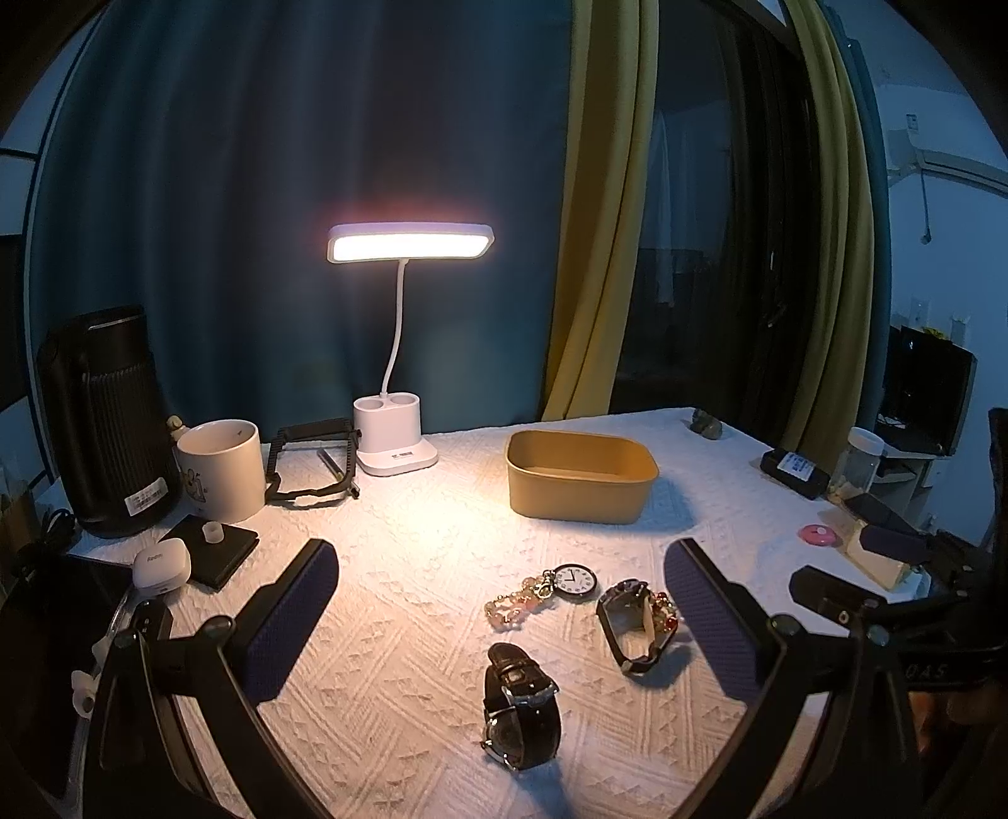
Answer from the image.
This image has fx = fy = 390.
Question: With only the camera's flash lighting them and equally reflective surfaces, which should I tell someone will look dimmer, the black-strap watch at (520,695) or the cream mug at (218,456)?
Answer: The cream mug

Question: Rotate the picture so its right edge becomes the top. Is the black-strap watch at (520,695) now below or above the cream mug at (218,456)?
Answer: Above

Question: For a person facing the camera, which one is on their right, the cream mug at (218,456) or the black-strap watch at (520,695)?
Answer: The cream mug

